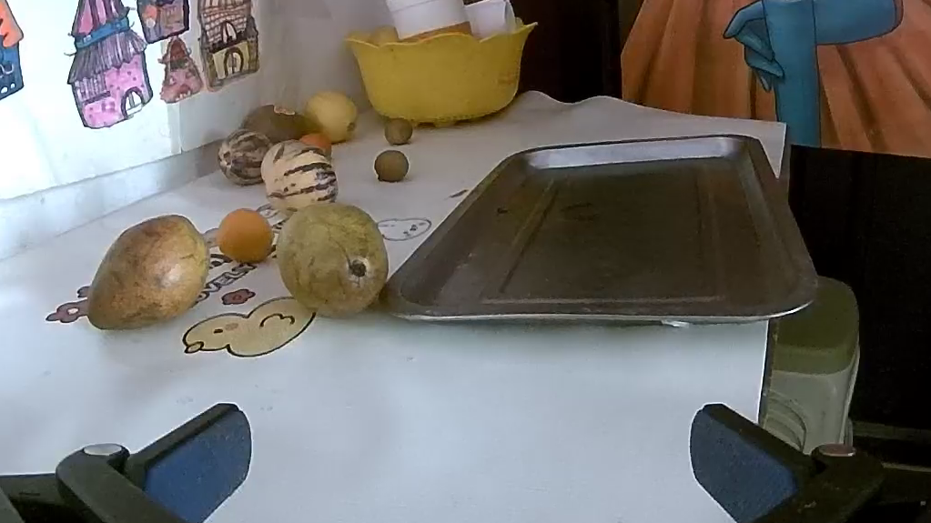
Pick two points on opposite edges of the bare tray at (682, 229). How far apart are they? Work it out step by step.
Physical span ≈ 20.8 cm
Opposite edges: (437, 229), (798, 229)
Span in the image = 798 - 437 = 361 px
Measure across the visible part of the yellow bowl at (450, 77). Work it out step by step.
Physical span ≈ 16.9 cm
Opposite edges: (362, 77), (518, 74)
Span in the image = √((518 - 362)² + (77 - 74)²) = 156 px
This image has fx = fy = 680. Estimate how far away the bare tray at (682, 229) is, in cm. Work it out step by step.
Depth = focal length × physical span / span in the image = 680 × 20.8 / 361 = 39.2 cm
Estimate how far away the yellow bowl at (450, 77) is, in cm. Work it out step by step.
Depth = focal length × physical span / span in the image = 680 × 16.9 / 156 = 73.7 cm
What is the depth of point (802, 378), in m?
0.736
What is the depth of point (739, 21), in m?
0.882
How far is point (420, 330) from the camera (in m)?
0.315
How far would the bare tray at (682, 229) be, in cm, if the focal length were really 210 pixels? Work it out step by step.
Depth = focal length × physical span / span in the image = 210 × 20.8 / 361 = 12.1 cm
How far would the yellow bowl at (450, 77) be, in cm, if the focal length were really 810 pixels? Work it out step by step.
Depth = focal length × physical span / span in the image = 810 × 16.9 / 156 = 87.7 cm
